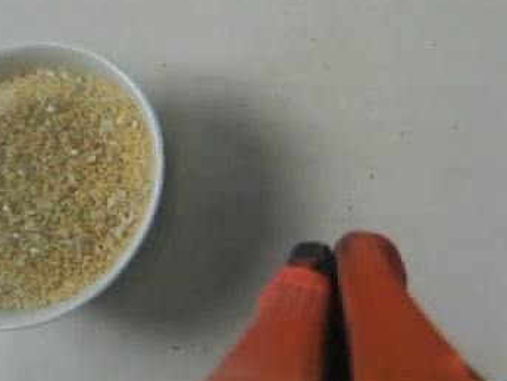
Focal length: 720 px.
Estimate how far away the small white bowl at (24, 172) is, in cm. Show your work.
Real size ≈ 12.4 cm
Edges: (24, 46), (24, 327)
Size in pixels = 327 − 46 = 281 px
Depth = focal length × real size / size in pixels = 720 × 12.4 / 281 = 31.8 cm
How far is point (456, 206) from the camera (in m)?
0.343
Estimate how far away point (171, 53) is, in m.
0.384
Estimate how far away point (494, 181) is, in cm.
34.4
